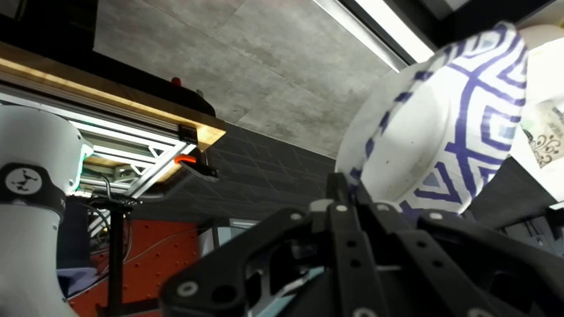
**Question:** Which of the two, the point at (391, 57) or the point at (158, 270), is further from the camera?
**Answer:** The point at (158, 270), it's more distant.

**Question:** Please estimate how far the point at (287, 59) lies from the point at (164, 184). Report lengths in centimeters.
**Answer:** It's about 99 centimetres.

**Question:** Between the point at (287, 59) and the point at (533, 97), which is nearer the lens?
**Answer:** The point at (533, 97) is closer to the camera.

